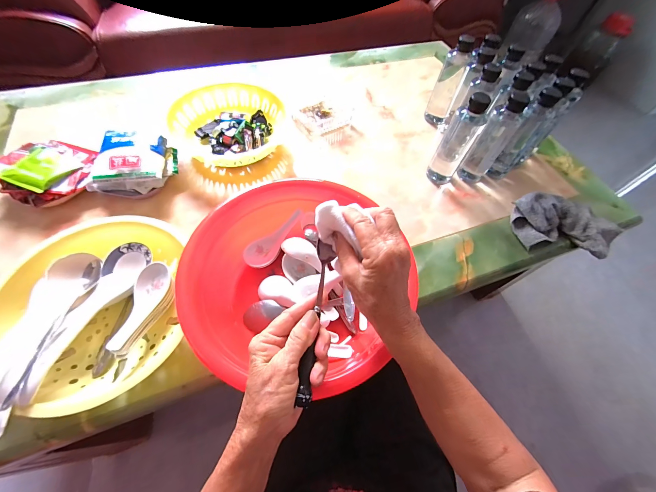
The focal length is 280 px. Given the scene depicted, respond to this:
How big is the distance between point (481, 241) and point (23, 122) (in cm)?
99.0

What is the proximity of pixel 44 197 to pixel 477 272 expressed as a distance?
745 mm

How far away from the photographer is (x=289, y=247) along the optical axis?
43.7 centimetres

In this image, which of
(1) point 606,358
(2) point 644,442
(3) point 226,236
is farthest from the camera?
(1) point 606,358

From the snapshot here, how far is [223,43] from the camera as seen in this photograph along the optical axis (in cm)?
114.7

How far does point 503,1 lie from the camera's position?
4.490 feet

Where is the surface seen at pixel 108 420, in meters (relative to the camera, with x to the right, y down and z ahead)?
(-0.275, 0.219, 0.347)

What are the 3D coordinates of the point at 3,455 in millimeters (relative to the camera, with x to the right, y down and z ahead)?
(-380, 246, 324)

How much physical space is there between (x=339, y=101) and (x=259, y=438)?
710 mm

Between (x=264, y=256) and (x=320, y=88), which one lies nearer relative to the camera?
(x=264, y=256)

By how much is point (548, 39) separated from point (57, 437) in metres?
2.245

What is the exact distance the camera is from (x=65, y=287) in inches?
15.08

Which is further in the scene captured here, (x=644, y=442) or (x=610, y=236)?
(x=644, y=442)

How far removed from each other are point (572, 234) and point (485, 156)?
217 mm

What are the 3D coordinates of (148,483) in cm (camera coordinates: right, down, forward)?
(-46.6, 61.5, 71.8)

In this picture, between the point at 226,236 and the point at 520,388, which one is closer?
the point at 226,236

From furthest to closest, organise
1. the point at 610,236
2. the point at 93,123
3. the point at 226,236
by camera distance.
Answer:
the point at 93,123, the point at 610,236, the point at 226,236

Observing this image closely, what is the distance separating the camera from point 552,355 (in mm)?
885

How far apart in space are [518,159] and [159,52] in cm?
126.9

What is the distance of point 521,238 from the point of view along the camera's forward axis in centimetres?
51.9

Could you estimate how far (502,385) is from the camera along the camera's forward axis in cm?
85.8

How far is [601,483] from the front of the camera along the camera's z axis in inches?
31.67

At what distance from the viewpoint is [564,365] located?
875mm
